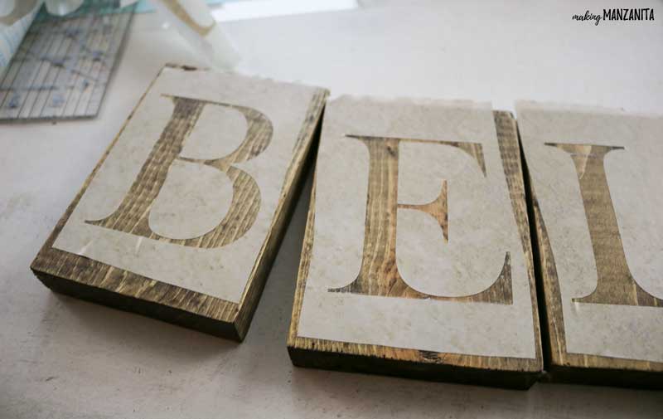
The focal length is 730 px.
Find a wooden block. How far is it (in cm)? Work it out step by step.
Position in the image: (188, 200)
Endpoints: (99, 302), (290, 85)
Size in pixels = sqrt((290 - 99)^2 + (302 - 85)^2) = 289 px
Actual size ≈ 20.0 cm
Distance from the camera = focal length * actual size / size in pixels = 730 * 20.0 / 289 = 50.5 cm
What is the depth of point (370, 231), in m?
0.488
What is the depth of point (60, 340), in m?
0.492
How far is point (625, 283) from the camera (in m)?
0.462
